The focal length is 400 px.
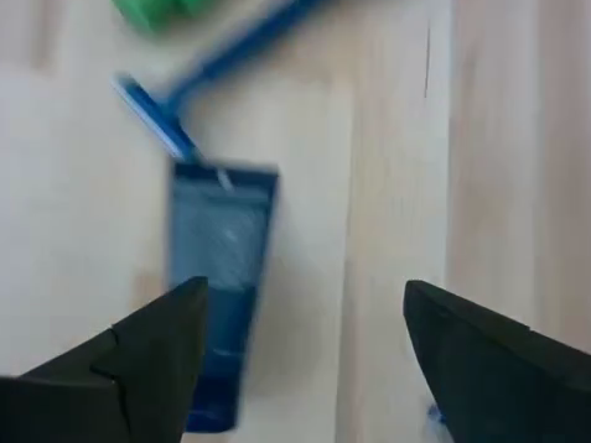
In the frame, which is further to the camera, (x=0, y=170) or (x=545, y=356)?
(x=0, y=170)

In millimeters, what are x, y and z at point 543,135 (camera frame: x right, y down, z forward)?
(140, -49, 235)

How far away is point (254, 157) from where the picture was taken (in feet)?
0.613

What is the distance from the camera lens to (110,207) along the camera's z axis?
16.9cm

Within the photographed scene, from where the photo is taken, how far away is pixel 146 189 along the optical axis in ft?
0.568

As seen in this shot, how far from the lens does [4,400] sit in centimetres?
3.3

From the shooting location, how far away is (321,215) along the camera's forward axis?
0.191 meters

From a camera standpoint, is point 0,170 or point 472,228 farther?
point 472,228

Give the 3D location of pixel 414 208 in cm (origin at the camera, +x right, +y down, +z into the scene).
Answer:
(5.9, -0.6, 20.4)

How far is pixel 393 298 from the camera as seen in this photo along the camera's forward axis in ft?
0.641

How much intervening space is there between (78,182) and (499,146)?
0.214m

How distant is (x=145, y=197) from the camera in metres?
0.173

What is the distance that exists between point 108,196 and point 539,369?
162 mm

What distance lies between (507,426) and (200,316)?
0.065 metres

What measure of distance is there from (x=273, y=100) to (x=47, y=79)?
100mm

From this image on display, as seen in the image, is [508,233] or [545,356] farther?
[508,233]

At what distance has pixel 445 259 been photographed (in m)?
0.205

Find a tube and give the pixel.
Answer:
(219,290)
